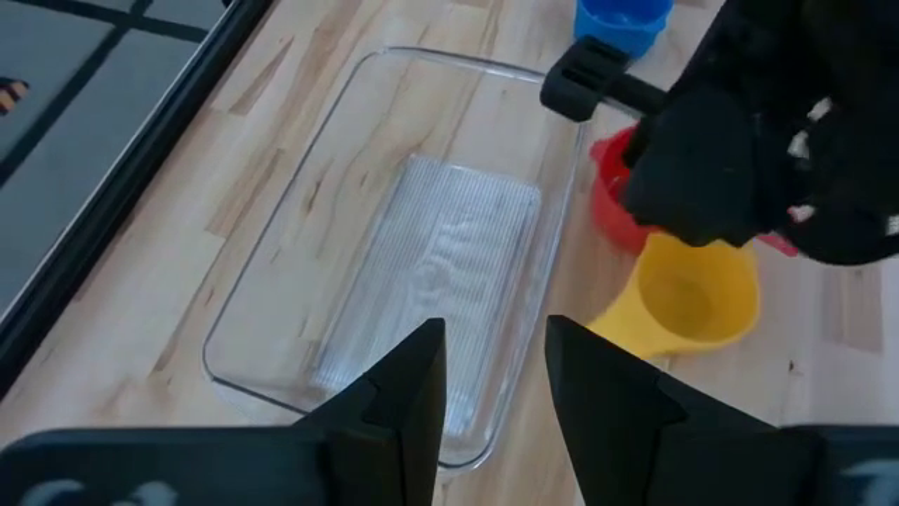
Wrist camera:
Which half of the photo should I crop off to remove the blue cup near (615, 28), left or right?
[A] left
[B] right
B
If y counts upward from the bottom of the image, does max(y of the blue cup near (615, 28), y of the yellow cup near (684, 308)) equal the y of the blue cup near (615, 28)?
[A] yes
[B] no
A
